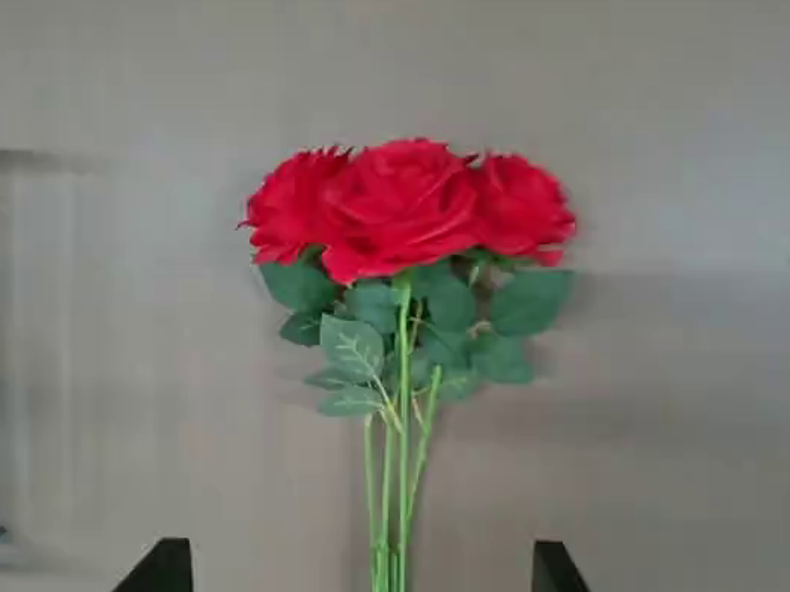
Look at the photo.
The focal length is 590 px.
**Question:** Gripper-frame vertical error to the flowers @ [402, 208]?
(1) down by 4.4 inches
(2) up by 4.4 inches
**Answer:** 2

**Question:** The flowers @ [402, 208] — how far ahead of the fingertips along the approach axis?
(1) 7.6 inches
(2) 15.3 inches
**Answer:** 1

**Question:** Quick one: lateral offset from the jaws to the flowers @ [402, 208]?
**Answer:** right by 0.3 inches

